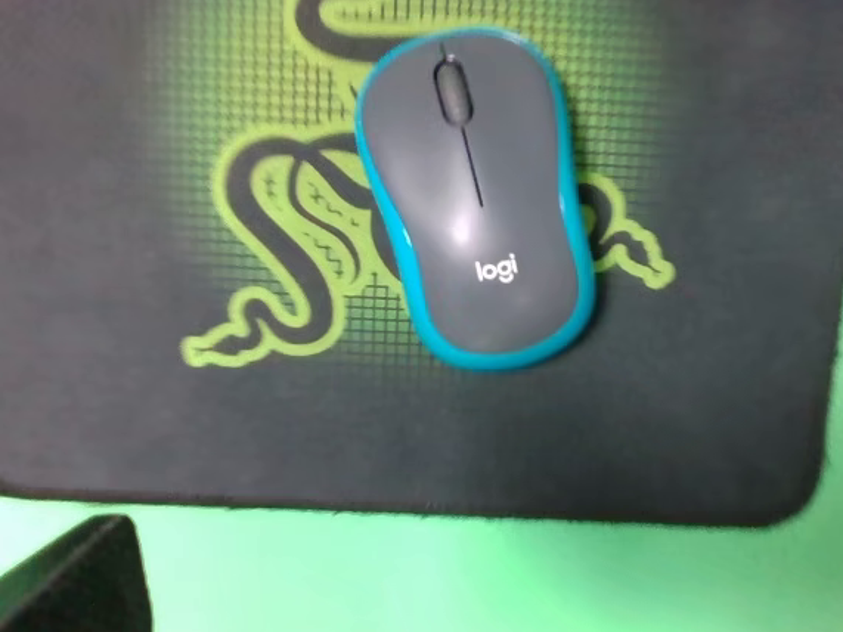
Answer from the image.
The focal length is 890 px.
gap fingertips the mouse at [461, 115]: 14.5 centimeters
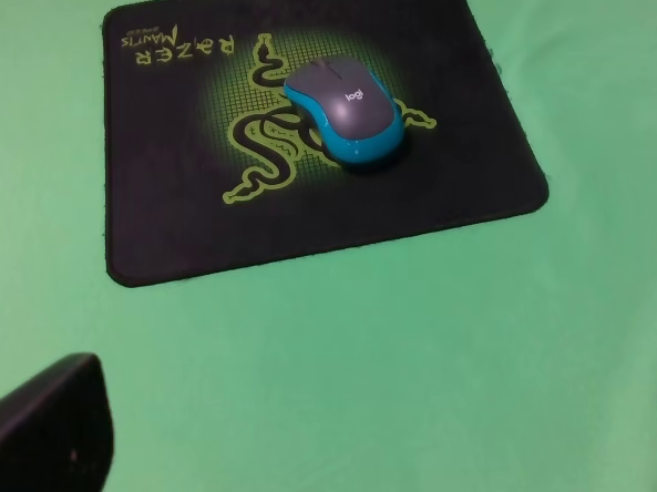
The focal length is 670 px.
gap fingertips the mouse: 30.9 centimeters
